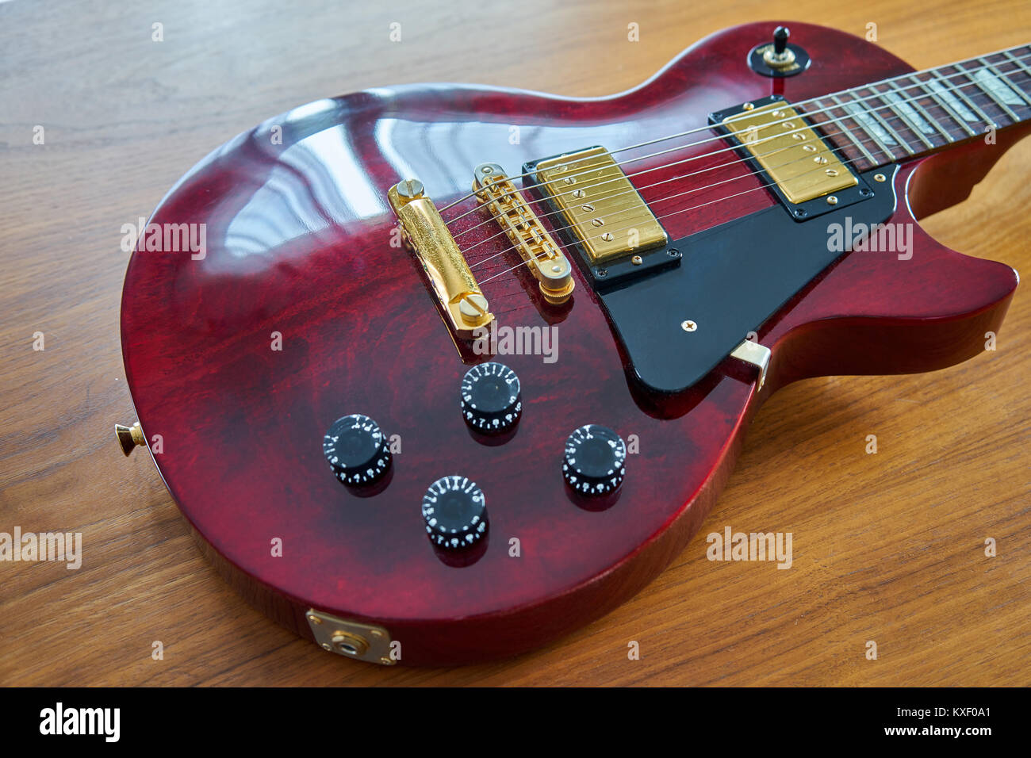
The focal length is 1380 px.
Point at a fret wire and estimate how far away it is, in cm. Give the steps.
Position in the image: (845, 132)
Edge pixels: (814, 102), (875, 162)
Apparent size = √((875 - 814)² + (162 - 102)²) = 86 px
Real size ≈ 4.7 cm
Depth = focal length · real size / apparent size = 1380 · 4.7 / 86 = 75.4 cm
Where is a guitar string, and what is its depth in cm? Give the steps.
Position in the image: (684, 175)
Edge pixels: (454, 237), (1010, 72)
Apparent size = √((1010 - 454)² + (237 - 72)²) = 580 px
Real size ≈ 32.1 cm
Depth = focal length · real size / apparent size = 1380 · 32.1 / 580 = 76.4 cm
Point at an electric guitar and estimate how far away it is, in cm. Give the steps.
Position in the image: (537, 319)
Edge pixels: (160, 468), (1026, 128)
Apparent size = √((1026 - 160)² + (468 - 128)²) = 930 px
Real size ≈ 46.3 cm
Depth = focal length · real size / apparent size = 1380 · 46.3 / 930 = 68.7 cm
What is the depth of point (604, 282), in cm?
69.4
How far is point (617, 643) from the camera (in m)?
0.665
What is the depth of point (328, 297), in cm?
67.9
